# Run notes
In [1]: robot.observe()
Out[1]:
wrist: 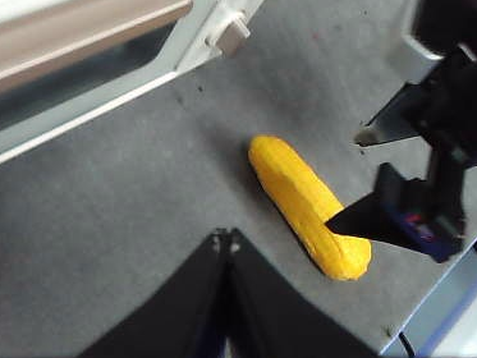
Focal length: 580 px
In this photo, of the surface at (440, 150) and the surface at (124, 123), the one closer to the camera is the surface at (440, 150).
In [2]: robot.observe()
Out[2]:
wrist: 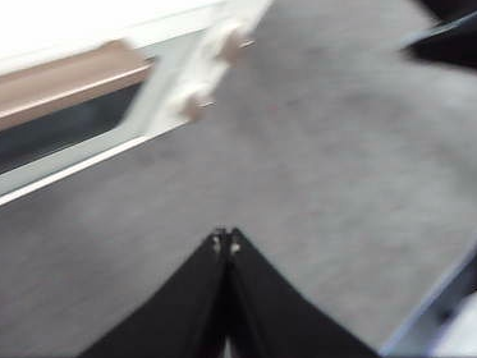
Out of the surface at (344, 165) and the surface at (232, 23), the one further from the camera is the surface at (344, 165).
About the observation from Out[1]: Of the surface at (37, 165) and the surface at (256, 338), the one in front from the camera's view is the surface at (256, 338).
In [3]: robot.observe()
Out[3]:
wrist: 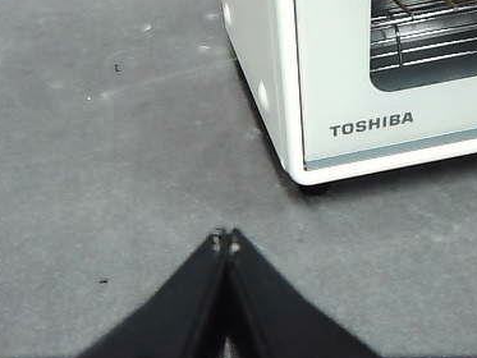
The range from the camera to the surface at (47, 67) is 489 mm.
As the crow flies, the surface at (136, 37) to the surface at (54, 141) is 165 mm.
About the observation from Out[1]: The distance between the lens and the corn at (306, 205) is 452 mm.
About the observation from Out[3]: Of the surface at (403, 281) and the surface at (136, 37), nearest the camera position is the surface at (403, 281).
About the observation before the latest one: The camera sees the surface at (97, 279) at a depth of 451 mm.
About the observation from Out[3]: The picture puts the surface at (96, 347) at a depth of 84 mm.
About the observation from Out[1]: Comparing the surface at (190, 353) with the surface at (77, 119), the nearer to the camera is the surface at (190, 353).
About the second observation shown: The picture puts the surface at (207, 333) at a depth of 97 mm.
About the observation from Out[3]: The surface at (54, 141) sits 394 mm from the camera.
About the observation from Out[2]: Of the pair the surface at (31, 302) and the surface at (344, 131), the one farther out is the surface at (344, 131).
